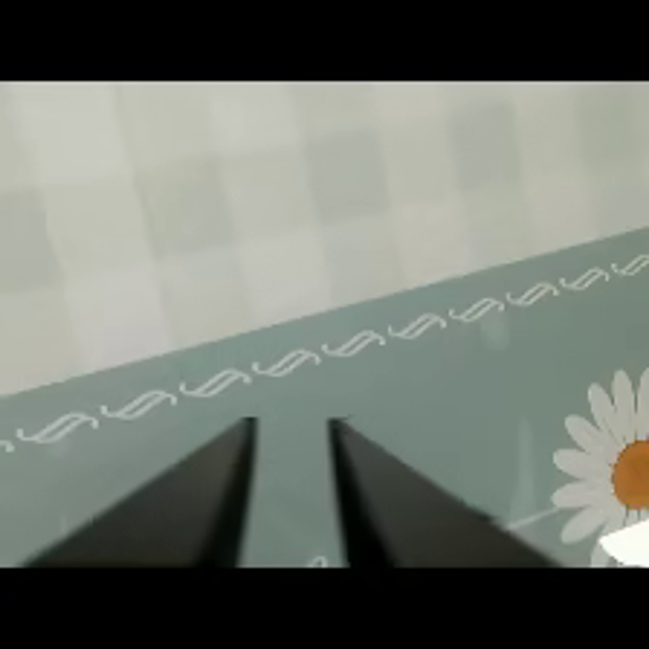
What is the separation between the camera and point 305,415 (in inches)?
12.97

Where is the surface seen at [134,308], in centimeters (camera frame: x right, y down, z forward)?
(-7.2, -1.2, 30.1)

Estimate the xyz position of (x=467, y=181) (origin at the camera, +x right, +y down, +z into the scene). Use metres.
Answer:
(0.084, -0.078, 0.352)

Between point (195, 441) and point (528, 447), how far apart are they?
18.0cm

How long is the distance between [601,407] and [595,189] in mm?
120

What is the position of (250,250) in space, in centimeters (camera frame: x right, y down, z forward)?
(-2.4, -3.9, 31.6)

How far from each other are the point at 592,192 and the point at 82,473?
0.975 feet

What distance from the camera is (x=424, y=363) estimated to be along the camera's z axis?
35.0cm

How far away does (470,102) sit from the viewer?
0.348 metres

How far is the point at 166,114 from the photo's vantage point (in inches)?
11.79

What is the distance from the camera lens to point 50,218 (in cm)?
28.7

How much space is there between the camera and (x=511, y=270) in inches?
14.33

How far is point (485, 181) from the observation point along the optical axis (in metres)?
0.355

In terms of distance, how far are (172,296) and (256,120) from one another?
0.289 feet

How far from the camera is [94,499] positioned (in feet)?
0.979

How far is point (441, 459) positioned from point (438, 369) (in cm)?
4.6

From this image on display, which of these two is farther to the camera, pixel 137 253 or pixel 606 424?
pixel 606 424

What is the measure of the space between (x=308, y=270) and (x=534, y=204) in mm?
132

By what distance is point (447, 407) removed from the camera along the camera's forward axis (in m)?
0.355

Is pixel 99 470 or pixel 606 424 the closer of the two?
pixel 99 470
